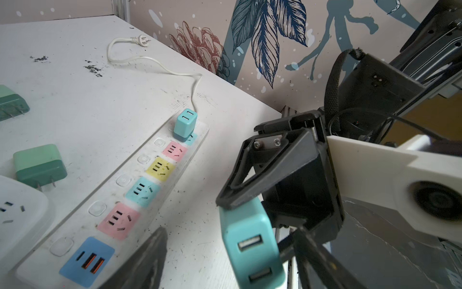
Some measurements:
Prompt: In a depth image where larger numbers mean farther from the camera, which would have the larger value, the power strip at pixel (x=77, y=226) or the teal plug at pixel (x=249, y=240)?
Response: the power strip

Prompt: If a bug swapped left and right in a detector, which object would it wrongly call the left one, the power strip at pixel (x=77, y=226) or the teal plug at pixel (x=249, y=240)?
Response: the teal plug

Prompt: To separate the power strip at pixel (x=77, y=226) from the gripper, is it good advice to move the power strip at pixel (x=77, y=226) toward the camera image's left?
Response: yes

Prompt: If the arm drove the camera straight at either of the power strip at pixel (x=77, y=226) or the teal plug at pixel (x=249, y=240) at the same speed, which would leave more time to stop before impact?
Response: the power strip

